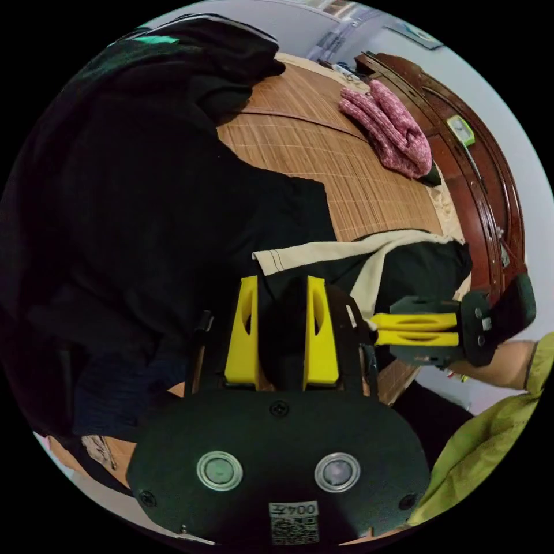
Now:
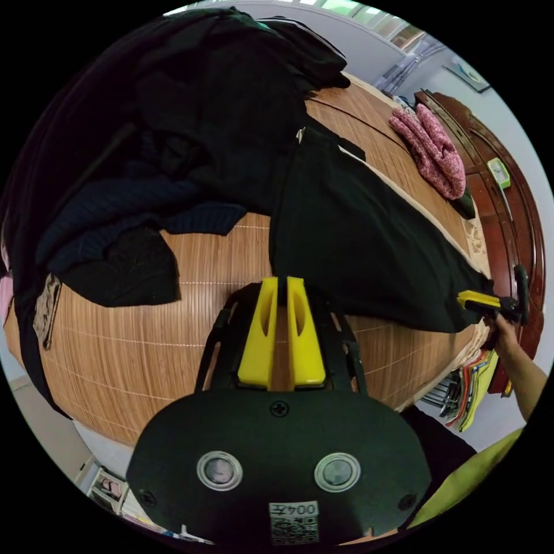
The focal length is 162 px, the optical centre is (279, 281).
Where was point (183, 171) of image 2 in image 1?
[149, 359]
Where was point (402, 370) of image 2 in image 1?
[387, 379]
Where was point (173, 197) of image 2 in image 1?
[157, 375]
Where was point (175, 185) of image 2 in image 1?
[151, 368]
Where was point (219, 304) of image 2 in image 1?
hidden
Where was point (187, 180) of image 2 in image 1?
[157, 359]
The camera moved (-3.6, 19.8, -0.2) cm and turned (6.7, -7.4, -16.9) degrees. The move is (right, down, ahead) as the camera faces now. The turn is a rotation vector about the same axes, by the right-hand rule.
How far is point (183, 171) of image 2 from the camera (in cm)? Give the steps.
In image 1: (149, 359)
Lens distortion: too large to triangulate
Estimated depth ≈ 15.2 cm
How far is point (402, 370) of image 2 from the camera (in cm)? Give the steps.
In image 1: (387, 379)
Lens distortion: too large to triangulate
Estimated depth ≈ 27.9 cm
